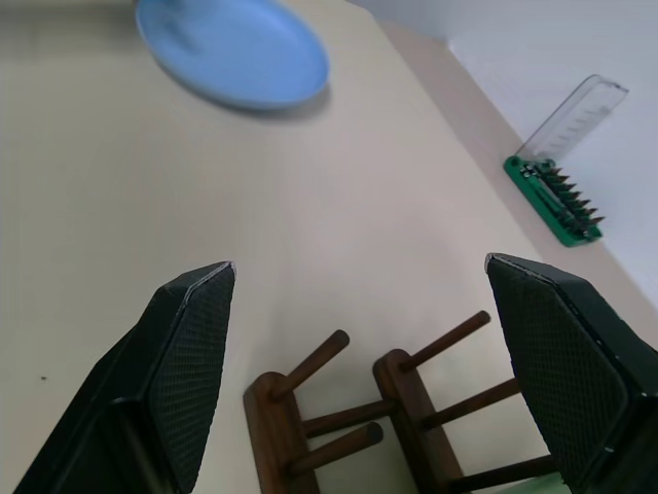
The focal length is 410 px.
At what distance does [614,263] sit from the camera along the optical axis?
58.9 cm

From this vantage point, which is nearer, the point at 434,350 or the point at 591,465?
the point at 591,465

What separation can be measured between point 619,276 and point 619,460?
634mm

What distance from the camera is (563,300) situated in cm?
7.2

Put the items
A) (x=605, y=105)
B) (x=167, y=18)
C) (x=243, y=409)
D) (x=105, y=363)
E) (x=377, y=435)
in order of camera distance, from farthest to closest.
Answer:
(x=605, y=105) → (x=167, y=18) → (x=243, y=409) → (x=377, y=435) → (x=105, y=363)

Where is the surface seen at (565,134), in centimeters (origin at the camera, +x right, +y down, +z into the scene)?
(37.4, -17.5, 62.1)

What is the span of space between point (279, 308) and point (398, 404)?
3.96 inches

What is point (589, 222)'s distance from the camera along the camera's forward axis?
0.563m

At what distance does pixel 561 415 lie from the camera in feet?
0.237

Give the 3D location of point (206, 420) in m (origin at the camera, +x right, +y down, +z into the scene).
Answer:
(-0.024, 0.035, 0.081)

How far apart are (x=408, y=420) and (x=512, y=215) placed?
0.360 metres

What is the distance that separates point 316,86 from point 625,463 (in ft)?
1.400

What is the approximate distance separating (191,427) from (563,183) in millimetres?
638

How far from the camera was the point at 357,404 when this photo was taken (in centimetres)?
26.3

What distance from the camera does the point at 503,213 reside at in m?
0.515

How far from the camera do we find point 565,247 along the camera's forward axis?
1.788 feet

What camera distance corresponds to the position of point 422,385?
0.278m

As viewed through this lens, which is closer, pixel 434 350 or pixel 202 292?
pixel 202 292

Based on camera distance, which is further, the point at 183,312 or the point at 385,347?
the point at 385,347

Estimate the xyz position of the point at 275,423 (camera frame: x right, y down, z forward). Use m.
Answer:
(-0.026, 0.094, 0.216)

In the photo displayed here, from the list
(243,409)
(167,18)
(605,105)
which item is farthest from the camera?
(605,105)

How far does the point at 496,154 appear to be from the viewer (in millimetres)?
605

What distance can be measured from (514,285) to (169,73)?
356 millimetres
